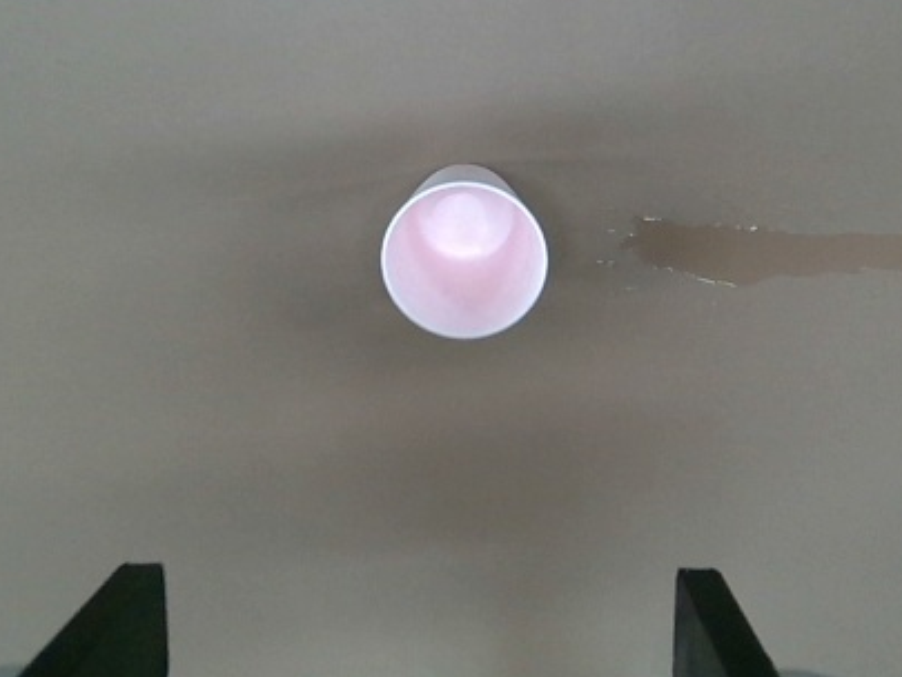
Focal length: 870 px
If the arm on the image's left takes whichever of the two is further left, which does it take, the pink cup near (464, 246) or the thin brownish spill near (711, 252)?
The pink cup
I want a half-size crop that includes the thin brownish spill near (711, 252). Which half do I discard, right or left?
Left
